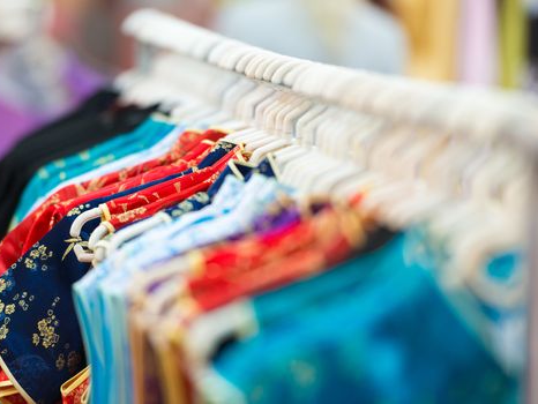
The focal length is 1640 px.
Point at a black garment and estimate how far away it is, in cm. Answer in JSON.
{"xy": [14, 184], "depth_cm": 191.8}
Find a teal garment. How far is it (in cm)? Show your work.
Pixel: (89, 162)
Edge pixels: (14, 215), (167, 122)
Apparent size = √((167 - 14)² + (215 - 122)²) = 179 px
Physical size ≈ 20.5 cm
Distance = focal length · physical size / apparent size = 1640 · 20.5 / 179 = 187.8 cm
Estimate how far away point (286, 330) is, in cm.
131.7
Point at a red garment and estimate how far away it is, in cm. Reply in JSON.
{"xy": [64, 209], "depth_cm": 169.2}
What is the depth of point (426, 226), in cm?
136.4
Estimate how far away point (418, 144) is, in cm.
145.0
